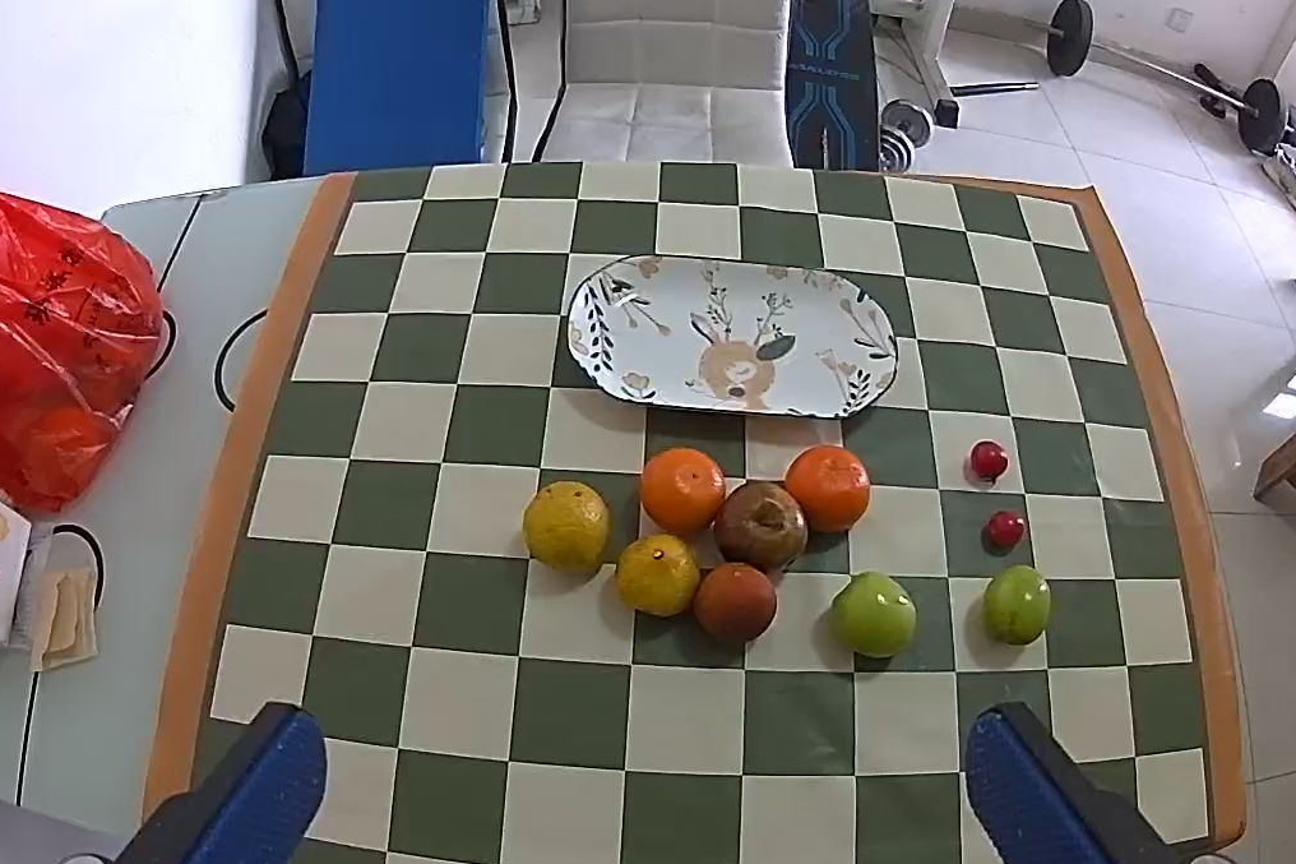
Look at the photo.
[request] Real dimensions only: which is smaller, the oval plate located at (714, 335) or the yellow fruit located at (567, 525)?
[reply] the yellow fruit
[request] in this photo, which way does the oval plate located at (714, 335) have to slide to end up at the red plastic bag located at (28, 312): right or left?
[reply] left
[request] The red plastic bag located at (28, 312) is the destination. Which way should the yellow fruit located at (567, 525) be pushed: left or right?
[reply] left
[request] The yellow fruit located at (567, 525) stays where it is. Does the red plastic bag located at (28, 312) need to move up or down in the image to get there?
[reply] down
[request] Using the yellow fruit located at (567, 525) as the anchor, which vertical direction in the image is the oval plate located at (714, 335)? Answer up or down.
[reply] up
